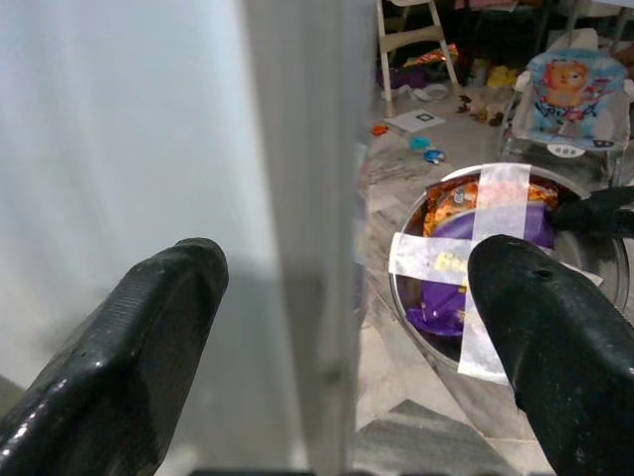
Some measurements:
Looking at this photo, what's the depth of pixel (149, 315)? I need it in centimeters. 6.5 cm
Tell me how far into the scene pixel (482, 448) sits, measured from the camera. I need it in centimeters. 84.6 cm
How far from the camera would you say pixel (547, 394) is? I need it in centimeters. 7.0 cm
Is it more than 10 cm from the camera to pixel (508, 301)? no
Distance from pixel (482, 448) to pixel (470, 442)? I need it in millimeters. 25 mm
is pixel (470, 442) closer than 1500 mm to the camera yes
